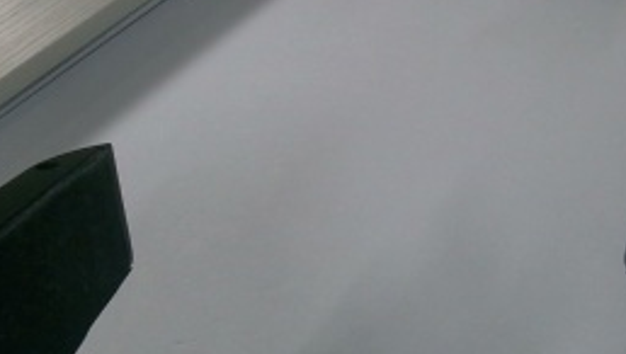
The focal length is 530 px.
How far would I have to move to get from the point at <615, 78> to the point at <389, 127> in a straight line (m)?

0.090 metres

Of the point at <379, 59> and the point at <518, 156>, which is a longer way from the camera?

The point at <379, 59>

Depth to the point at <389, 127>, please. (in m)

0.194 metres

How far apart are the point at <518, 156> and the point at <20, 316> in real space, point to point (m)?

0.159 metres

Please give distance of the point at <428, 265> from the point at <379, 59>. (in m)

0.093 metres

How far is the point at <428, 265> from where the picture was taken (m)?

0.161 metres

